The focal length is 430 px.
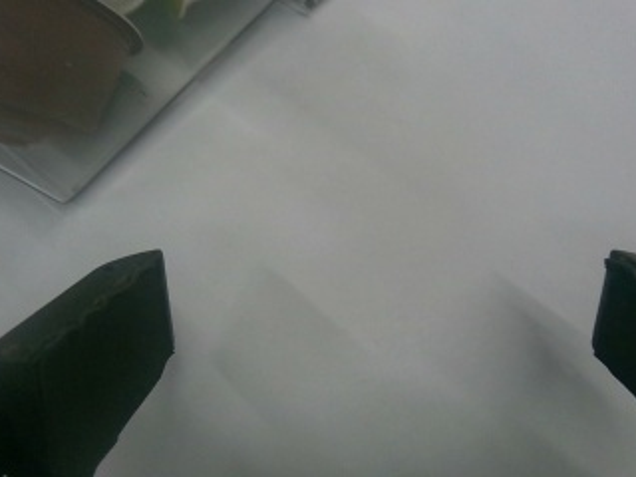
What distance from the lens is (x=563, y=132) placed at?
0.126 m

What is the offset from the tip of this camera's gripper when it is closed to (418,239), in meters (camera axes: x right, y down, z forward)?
(0.012, -0.006, 0.006)

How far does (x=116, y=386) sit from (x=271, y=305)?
0.156ft

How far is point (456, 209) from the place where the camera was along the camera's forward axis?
12.0 cm

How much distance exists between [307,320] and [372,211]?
35 millimetres

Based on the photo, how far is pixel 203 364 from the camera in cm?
10.9

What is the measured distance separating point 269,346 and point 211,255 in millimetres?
30

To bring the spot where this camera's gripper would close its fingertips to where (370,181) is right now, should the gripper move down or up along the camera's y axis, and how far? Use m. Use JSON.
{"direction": "up", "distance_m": 0.023}

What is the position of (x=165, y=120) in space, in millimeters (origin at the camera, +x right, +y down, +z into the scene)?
(-47, -36, 135)

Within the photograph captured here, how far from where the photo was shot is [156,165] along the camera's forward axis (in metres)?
0.130

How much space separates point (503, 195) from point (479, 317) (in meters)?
0.036

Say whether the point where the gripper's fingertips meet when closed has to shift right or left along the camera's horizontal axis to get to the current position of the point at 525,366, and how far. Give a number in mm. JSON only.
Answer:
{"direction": "right", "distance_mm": 36}

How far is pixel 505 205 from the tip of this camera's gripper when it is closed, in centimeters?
4.2

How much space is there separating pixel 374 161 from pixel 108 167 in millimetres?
78

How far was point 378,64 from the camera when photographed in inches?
5.45

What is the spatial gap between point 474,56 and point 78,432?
14.3 cm

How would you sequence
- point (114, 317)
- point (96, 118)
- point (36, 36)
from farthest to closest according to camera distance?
point (96, 118), point (36, 36), point (114, 317)

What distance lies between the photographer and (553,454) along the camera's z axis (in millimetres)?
97

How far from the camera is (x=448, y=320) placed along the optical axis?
0.109 meters

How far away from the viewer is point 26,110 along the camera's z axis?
104 millimetres

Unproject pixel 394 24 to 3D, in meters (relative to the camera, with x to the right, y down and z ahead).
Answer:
(0.026, -0.072, 0.144)

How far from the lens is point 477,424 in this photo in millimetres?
100

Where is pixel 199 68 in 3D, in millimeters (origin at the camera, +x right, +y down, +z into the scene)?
(-38, -55, 142)

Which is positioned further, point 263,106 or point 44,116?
point 263,106

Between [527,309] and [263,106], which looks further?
[263,106]

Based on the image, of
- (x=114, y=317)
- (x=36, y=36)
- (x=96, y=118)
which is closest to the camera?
(x=114, y=317)
